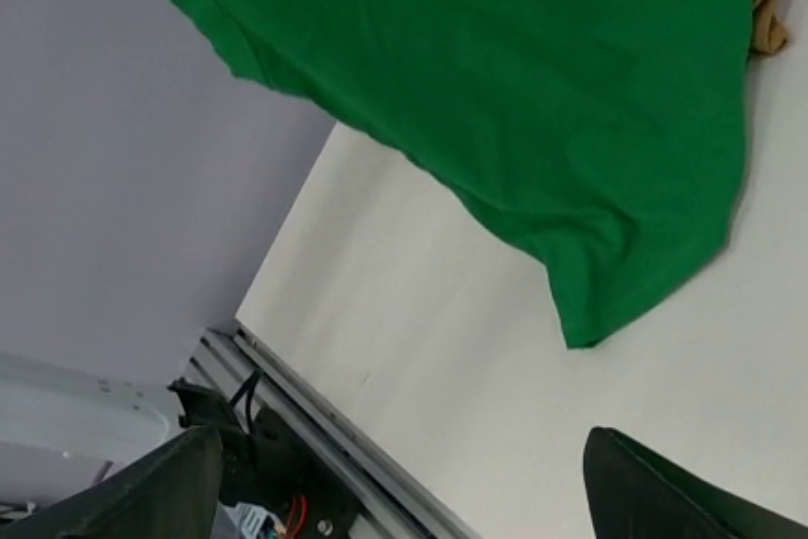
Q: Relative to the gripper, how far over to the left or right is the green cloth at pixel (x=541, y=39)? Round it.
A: right 9 cm
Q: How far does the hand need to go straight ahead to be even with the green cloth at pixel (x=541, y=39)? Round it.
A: about 35 cm
